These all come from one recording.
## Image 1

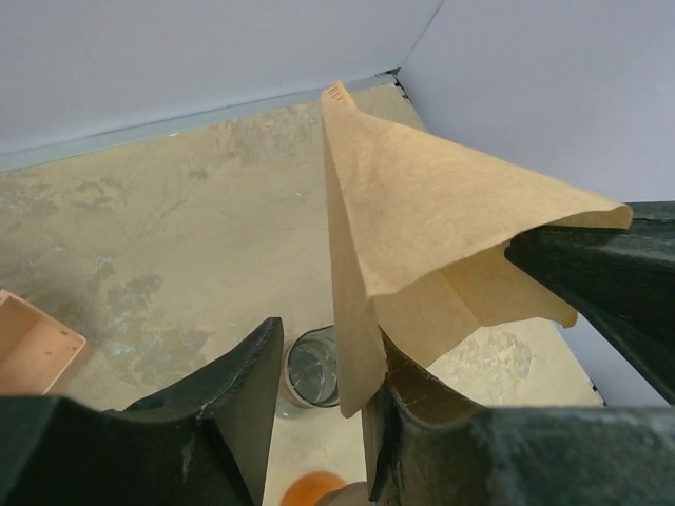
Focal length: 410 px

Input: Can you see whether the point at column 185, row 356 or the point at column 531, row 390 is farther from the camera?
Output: That would be the point at column 531, row 390.
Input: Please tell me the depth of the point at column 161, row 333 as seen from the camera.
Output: It's about 45.7 cm away.
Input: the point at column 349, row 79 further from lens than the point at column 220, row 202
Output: Yes.
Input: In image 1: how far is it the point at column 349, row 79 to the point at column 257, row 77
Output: 19.5 cm
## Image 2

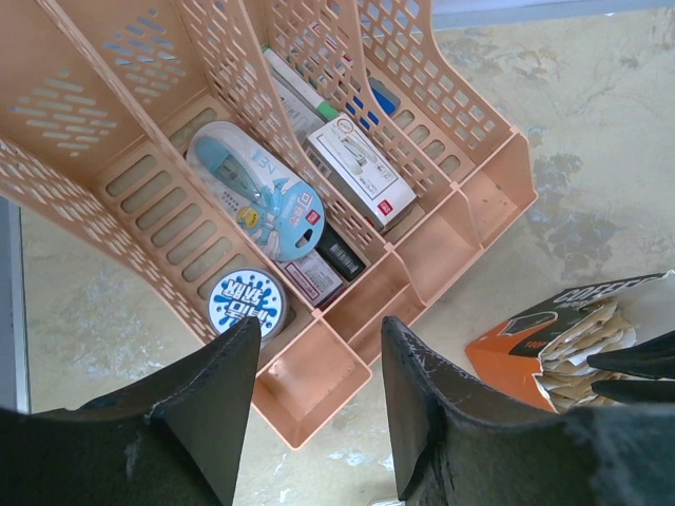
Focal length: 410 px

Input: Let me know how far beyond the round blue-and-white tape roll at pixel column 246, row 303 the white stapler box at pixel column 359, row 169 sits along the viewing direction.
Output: 5.1 cm more distance.
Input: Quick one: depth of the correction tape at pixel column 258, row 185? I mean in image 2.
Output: About 39.7 cm.
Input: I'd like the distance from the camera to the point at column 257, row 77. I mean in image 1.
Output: About 59.8 cm from the camera.
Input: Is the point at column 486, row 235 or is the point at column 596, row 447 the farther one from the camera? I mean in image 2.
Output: I think the point at column 486, row 235.
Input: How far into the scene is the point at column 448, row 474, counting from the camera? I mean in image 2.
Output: That's 6.4 cm.
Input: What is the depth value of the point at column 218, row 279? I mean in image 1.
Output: I'd say 50.2 cm.
